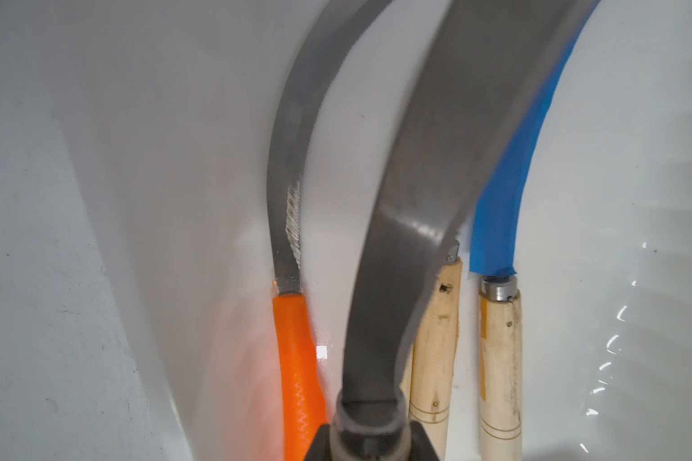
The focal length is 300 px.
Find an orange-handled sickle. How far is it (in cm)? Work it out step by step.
Position in the image: (305, 414)
Endpoints: (282, 391), (320, 388)
Apparent size = √((320 − 282)² + (391 − 388)²) = 38 px
Physical size ≈ 2.0 cm
Depth = focal length × physical size ÷ apparent size = 300 × 2.0 ÷ 38 = 15.8 cm
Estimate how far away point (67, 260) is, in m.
0.14
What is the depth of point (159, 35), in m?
0.12
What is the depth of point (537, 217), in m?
0.16
